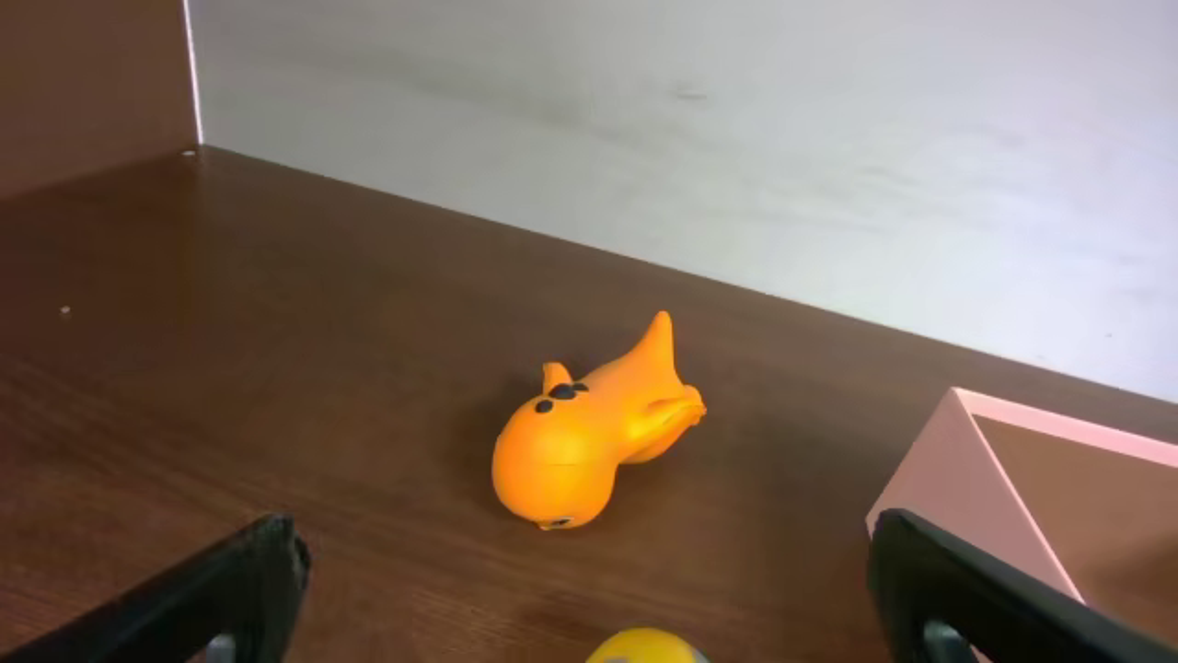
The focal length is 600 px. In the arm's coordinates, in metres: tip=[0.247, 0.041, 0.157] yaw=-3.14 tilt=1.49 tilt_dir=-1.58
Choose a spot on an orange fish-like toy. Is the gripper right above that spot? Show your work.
Orange fish-like toy: pixel (589, 433)
Where the gripper would land: below the image
Offset right in the image ≈ 0.021 m
Offset up in the image ≈ 0.158 m
Image right, in the arm's axes = (cos(yaw), sin(yaw)) = (cos(-3.14), sin(-3.14)) = (-1.000, -0.002)
Image up, in the arm's axes = (-sin(yaw), cos(yaw)) = (0.002, -1.000)
Move = offset right × image right + offset up × image up = 0.021 × (-1.000, -0.002) + 0.158 × (0.002, -1.000) = (-0.021, -0.158) m
Target = tip + move = (0.247, 0.041) + (-0.021, -0.158) = (0.226, -0.117) m
Distance to move = √((-0.021)² + (-0.158)²) = 0.159 m
Lined up (within 0.02 m)? 0.159 ≥ 0.02, so no
